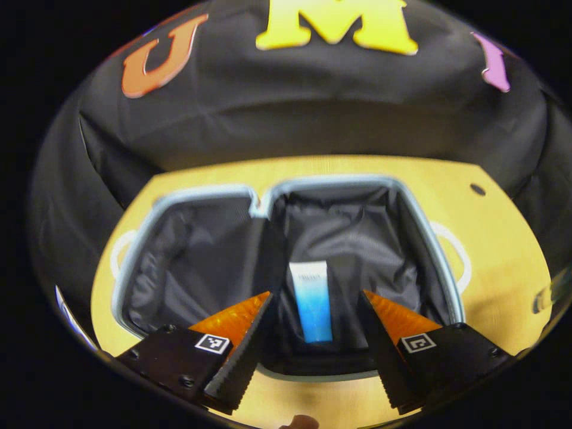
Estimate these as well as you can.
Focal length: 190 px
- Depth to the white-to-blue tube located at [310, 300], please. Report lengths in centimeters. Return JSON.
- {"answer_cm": 20.0}
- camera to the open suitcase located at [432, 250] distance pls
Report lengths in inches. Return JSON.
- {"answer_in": 6.6}
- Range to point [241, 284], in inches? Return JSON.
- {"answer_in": 7.0}
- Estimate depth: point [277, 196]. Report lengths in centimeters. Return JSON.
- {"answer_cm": 27.9}
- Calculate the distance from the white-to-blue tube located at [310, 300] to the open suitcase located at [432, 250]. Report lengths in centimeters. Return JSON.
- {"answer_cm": 16.1}
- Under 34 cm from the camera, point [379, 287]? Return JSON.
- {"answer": true}
